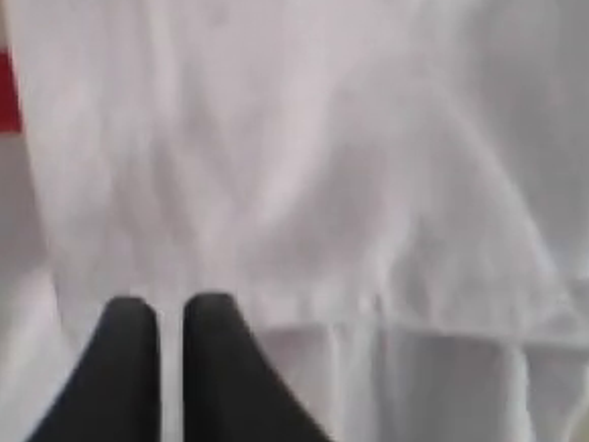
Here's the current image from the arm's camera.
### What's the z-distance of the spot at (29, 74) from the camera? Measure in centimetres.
The spot at (29, 74) sits about 15.9 cm away.

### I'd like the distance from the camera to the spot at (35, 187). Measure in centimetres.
16.6 cm from the camera.

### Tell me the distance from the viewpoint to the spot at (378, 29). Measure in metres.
I'd say 0.180 m.

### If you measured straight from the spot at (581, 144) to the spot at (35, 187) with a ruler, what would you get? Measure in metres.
That's roughly 0.102 m.

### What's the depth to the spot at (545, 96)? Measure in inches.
About 7.7 in from the camera.

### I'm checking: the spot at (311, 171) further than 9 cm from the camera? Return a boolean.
True

